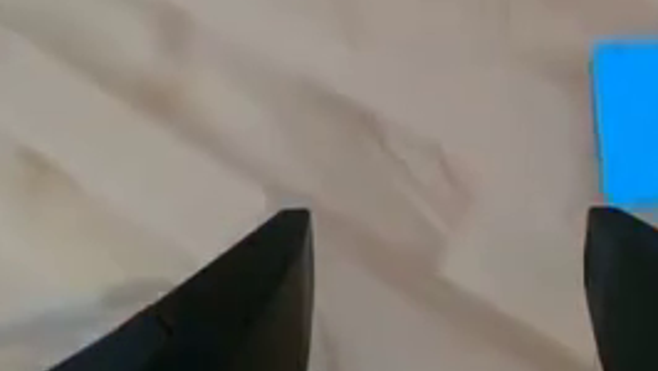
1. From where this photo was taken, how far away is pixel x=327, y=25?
35.0 centimetres
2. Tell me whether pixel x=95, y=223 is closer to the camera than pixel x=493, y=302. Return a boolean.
false
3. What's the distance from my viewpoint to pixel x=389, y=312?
33.2 centimetres
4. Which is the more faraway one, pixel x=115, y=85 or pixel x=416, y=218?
pixel x=115, y=85
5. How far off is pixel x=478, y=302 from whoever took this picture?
32.1 centimetres
